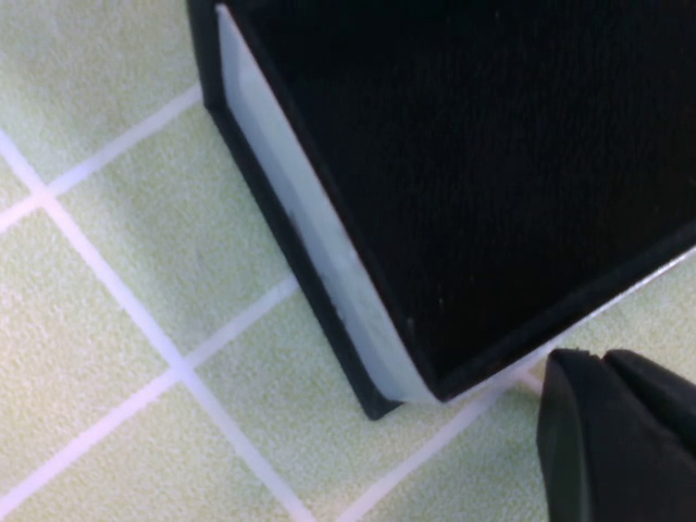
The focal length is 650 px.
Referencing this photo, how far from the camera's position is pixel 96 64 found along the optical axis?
0.412 feet

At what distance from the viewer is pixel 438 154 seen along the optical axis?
93 millimetres

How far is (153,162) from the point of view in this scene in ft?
0.406

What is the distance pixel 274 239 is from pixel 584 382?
5.9cm

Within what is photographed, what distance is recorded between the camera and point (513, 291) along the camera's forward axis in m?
0.090

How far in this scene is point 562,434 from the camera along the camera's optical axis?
10.0 centimetres

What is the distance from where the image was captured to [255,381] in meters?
0.119

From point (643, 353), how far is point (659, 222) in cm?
4.4

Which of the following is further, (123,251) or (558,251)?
(123,251)

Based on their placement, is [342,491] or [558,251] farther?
[342,491]

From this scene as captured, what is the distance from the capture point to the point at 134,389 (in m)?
0.116

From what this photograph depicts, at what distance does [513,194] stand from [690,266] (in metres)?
0.062

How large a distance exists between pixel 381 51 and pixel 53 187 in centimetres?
6.6

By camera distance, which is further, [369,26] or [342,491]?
[342,491]

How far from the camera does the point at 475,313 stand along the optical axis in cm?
8.9

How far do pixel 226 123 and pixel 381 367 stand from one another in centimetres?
5.4

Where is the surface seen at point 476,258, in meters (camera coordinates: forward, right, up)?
(0.090, 0.018, 0.002)

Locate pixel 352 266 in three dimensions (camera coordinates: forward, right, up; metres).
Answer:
(0.094, 0.001, 0.000)

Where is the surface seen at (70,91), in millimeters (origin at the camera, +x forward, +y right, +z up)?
(124, -51, 33)

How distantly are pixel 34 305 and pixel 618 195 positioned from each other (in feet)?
0.322

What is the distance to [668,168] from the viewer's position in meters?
0.096
